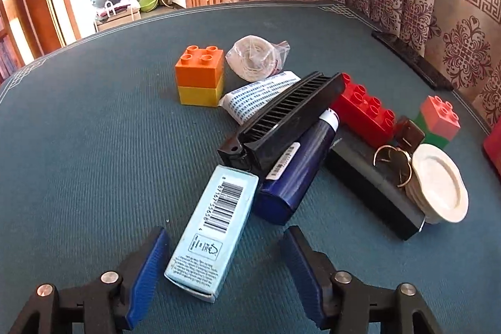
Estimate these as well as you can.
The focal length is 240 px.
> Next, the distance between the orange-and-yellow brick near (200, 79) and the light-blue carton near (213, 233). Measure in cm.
Looks like 11.7 cm.
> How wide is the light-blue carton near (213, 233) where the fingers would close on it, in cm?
roughly 2.4 cm
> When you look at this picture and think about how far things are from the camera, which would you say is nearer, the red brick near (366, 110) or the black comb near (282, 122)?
The black comb, by the look of it.
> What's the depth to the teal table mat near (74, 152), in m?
0.167 m, roughly.
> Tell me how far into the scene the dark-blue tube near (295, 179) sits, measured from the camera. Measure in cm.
Somewhere near 11.9 cm.
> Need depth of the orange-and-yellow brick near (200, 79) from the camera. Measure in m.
That's 0.169 m.
